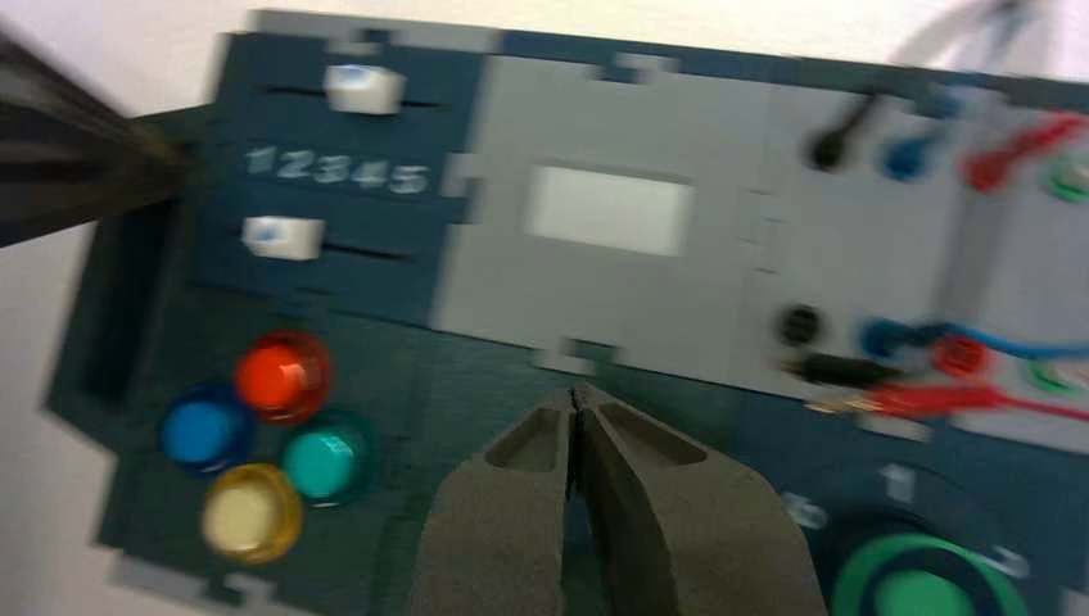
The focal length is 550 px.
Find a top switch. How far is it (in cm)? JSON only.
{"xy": [365, 89], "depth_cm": 18.1}
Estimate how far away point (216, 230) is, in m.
0.200
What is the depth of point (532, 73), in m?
0.189
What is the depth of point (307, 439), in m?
0.176
